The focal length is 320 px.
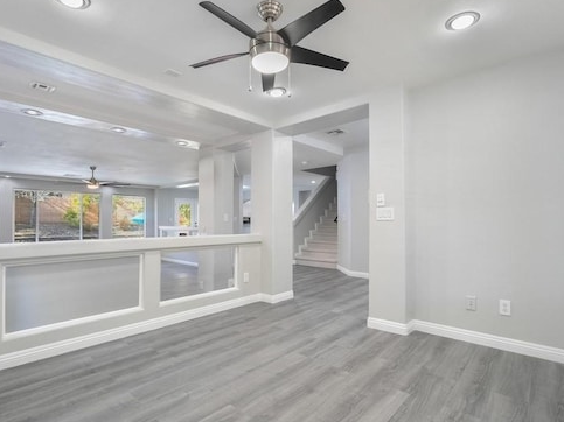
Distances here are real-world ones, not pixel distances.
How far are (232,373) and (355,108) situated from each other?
9.90 feet

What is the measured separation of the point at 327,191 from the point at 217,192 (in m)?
4.79

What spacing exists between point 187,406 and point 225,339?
111 centimetres

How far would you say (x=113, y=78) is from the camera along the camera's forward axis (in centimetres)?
287

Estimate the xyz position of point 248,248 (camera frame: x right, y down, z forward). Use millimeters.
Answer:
(-495, 544, 4490)

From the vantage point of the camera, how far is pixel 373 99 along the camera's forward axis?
3495 mm

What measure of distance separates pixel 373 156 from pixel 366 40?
1284 mm

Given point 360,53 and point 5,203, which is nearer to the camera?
point 360,53

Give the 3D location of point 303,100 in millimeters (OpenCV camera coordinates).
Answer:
(238, -1298, 3747)

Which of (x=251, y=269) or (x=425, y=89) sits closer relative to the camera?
(x=425, y=89)

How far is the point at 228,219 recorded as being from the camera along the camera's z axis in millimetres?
5904

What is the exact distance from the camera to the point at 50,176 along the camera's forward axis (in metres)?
9.39

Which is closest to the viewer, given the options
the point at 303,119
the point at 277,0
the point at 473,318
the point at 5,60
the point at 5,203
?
the point at 277,0

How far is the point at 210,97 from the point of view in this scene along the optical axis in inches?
140

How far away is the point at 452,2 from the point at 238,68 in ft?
5.58

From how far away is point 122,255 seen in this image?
10.4ft

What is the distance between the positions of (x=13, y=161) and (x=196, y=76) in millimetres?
6760

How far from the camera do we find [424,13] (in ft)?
7.19

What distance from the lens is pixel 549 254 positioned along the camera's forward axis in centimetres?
276

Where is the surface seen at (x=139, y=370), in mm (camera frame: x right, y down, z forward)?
(-1112, 1240, 2398)

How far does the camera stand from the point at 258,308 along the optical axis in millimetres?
4167

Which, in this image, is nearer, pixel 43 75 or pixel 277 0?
pixel 277 0

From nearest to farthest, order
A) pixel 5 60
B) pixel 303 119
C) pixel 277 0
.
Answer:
1. pixel 277 0
2. pixel 5 60
3. pixel 303 119
